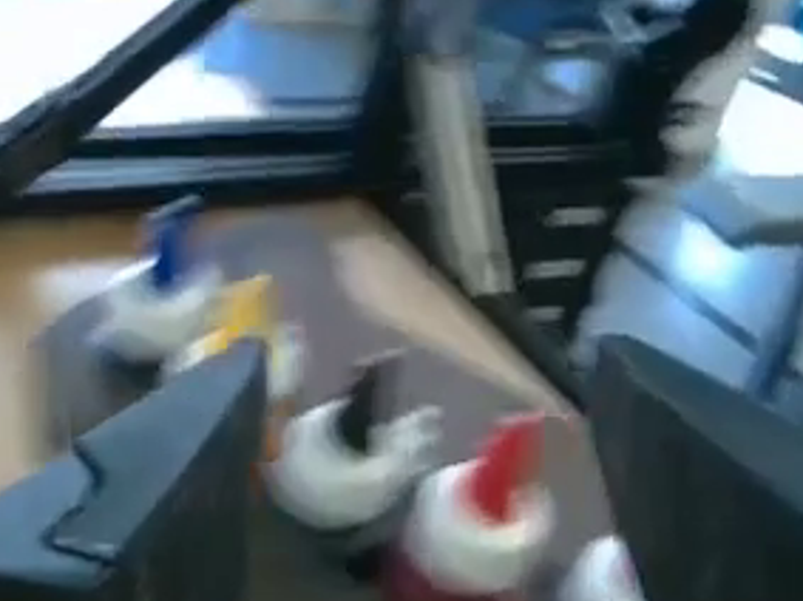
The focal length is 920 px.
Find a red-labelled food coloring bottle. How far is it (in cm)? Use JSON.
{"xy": [483, 511], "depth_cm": 21.9}
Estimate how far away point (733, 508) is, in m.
0.08
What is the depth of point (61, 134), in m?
0.44
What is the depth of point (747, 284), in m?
2.33
